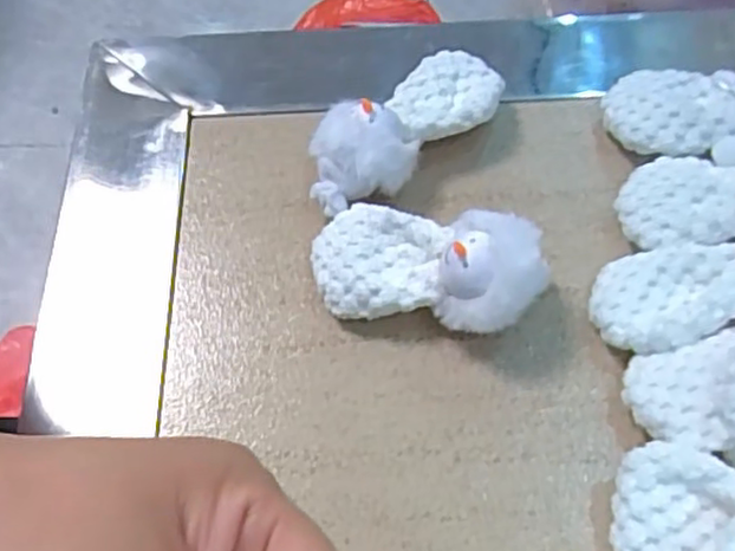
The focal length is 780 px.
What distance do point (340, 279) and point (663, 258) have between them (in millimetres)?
115

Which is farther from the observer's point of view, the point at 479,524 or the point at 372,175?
the point at 372,175

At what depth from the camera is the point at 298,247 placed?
11.94 inches

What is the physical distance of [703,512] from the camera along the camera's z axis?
0.769 ft

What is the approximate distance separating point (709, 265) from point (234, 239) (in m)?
0.176

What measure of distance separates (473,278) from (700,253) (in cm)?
8.5

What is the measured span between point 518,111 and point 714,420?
5.98 inches

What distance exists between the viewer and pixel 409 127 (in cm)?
30.2

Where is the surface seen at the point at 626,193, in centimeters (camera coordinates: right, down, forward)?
(9.8, -3.1, 29.6)

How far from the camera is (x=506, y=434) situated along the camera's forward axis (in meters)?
0.267

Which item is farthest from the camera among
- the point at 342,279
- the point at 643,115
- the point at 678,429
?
the point at 643,115

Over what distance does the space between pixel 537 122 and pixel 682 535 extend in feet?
0.573

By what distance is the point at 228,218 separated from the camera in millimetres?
314

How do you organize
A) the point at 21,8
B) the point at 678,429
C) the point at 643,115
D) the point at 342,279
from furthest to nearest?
the point at 21,8 → the point at 643,115 → the point at 342,279 → the point at 678,429

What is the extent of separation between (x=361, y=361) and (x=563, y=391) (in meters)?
0.072

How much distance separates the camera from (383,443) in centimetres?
26.7

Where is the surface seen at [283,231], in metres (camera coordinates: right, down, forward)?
(-0.033, -0.017, 0.309)

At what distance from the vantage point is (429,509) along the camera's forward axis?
0.255 meters

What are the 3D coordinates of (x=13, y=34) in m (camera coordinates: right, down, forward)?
(-0.601, -0.409, 1.333)

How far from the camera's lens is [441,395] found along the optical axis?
274mm

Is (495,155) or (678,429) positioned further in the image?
(495,155)

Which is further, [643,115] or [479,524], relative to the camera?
[643,115]

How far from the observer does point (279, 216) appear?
12.34 inches
